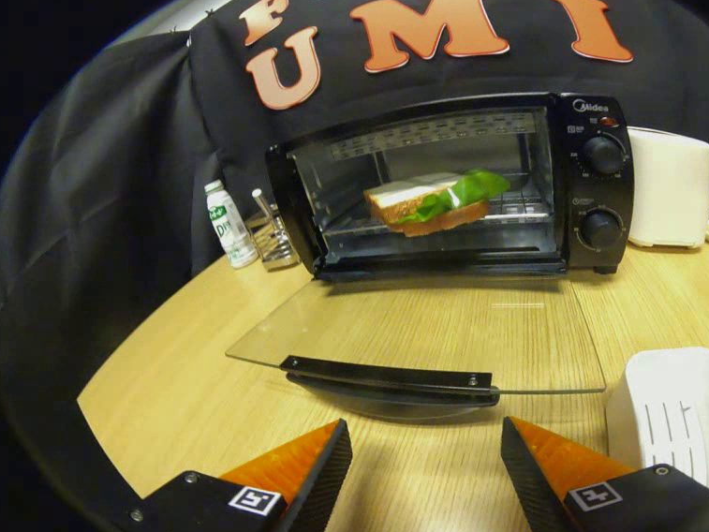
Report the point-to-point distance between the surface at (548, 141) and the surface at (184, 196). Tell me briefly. About 100.8 centimeters apart.
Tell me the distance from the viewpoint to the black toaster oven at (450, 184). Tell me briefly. 22.8 centimeters.
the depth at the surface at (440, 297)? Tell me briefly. Close to 26.4 centimeters.
